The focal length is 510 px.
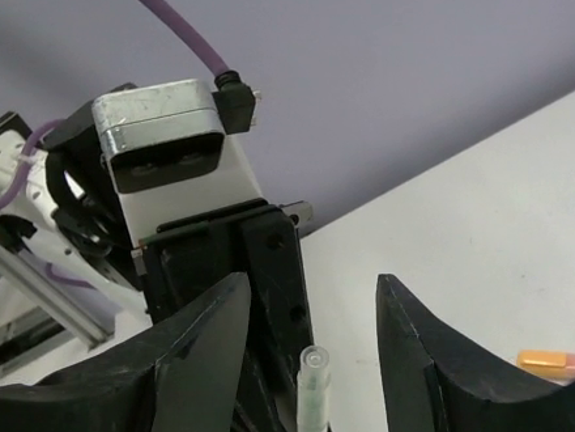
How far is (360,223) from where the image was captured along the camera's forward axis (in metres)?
0.75

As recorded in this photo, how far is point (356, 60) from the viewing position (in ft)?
2.36

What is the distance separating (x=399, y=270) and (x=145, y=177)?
0.50 m

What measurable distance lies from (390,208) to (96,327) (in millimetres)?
500

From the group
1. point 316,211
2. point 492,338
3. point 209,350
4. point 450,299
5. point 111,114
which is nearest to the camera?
point 209,350

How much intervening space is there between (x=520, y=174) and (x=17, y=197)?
0.59 meters

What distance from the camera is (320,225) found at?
84.7 cm

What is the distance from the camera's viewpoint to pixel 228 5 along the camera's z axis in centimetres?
64.8

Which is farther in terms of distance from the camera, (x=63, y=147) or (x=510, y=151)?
(x=510, y=151)

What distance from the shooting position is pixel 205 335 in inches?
4.03

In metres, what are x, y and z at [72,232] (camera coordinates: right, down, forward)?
(-0.140, 0.011, 0.348)

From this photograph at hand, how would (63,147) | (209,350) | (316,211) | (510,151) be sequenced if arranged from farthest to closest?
(316,211)
(510,151)
(63,147)
(209,350)

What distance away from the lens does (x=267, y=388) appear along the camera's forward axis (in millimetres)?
205

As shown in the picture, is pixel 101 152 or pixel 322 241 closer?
pixel 101 152

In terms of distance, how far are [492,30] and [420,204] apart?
28.2cm

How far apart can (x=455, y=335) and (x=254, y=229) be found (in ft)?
0.41

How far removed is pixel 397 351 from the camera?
98mm

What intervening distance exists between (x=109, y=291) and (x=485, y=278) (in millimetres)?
408

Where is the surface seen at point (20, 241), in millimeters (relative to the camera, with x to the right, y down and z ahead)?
(-265, 26, 530)

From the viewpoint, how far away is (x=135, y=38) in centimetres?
62.3

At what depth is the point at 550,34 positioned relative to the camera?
75.8cm

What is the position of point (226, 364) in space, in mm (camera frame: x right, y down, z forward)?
(-14, 35, 122)

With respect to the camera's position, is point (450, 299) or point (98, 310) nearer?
point (450, 299)
